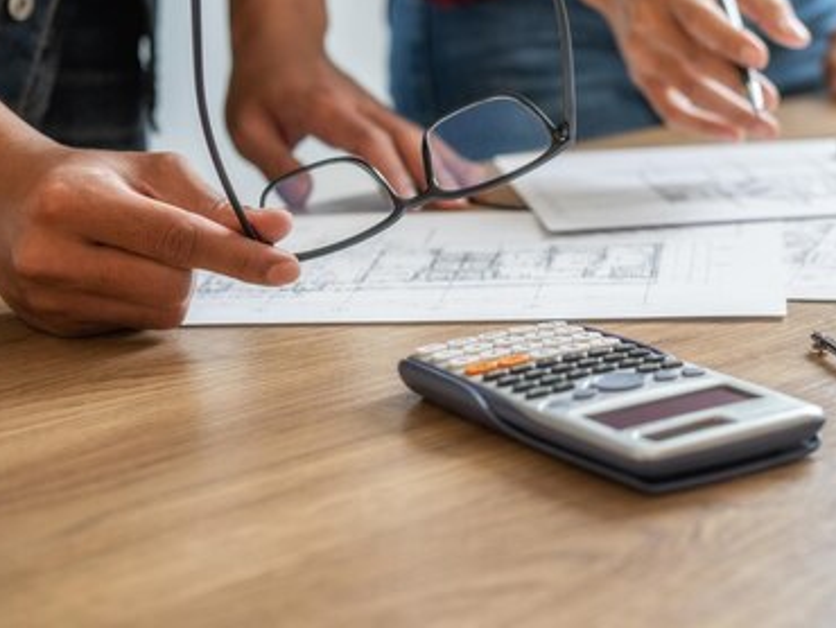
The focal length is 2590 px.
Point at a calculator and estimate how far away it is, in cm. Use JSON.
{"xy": [615, 403], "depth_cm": 94.6}
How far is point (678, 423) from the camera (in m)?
0.932
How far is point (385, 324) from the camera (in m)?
1.091
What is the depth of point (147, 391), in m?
1.026
